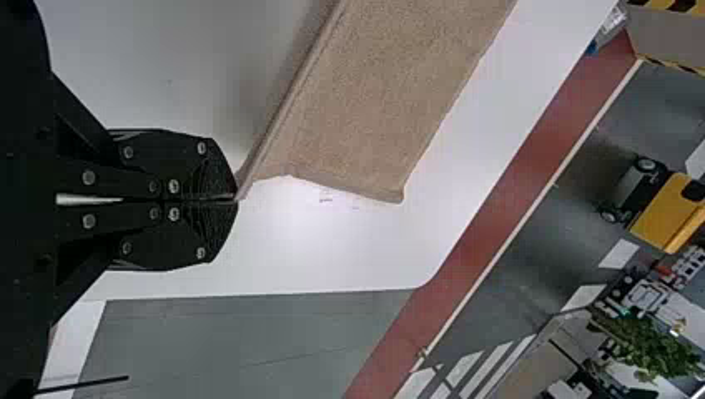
Which has more distance from the camera: the surface at (644, 348) or the surface at (331, 110)? Answer in a sentence.
The farther one is the surface at (644, 348).

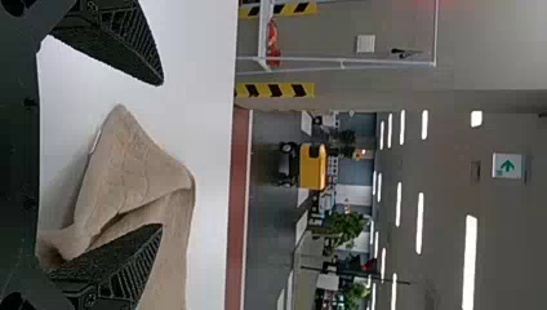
Which has more distance from the camera: the surface at (238, 226) or the surface at (427, 74)? Answer in a sentence.
The farther one is the surface at (238, 226).

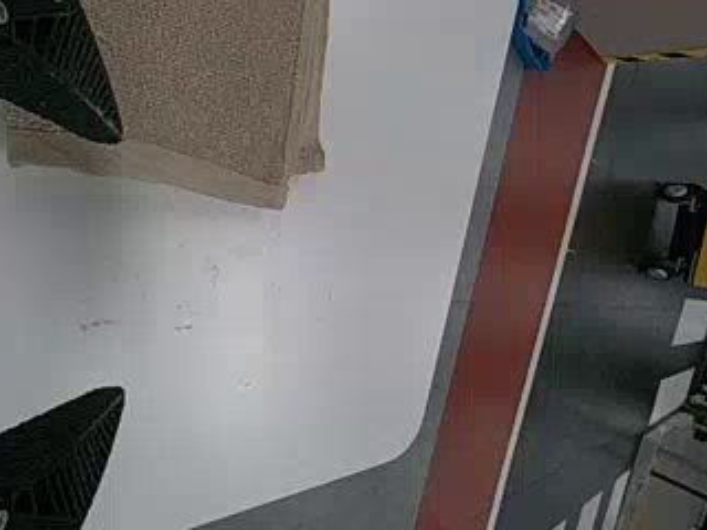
Which has more distance from the camera: the surface at (286, 422) or the surface at (403, 497)? Answer in a sentence.
The farther one is the surface at (403, 497).

